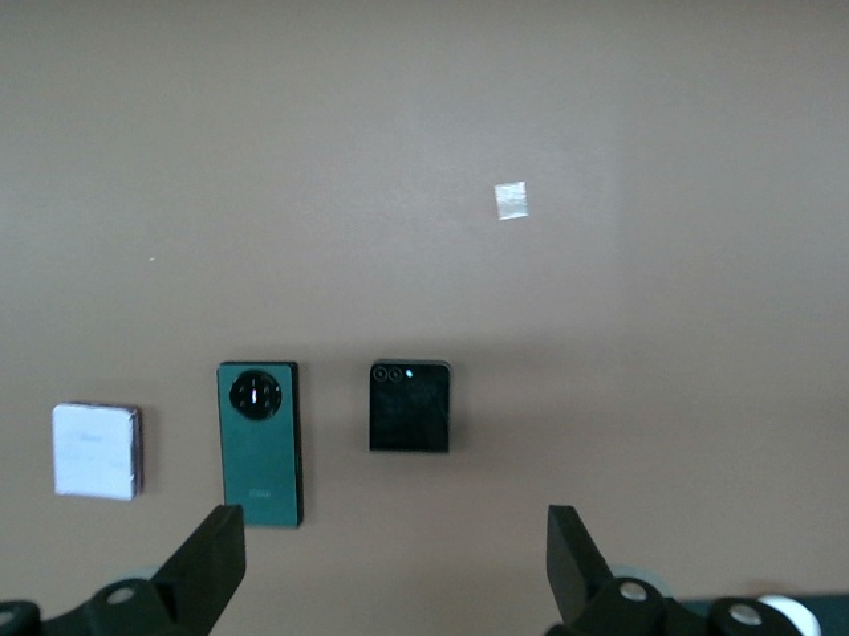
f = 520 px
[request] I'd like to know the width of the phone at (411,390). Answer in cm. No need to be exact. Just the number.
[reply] 7
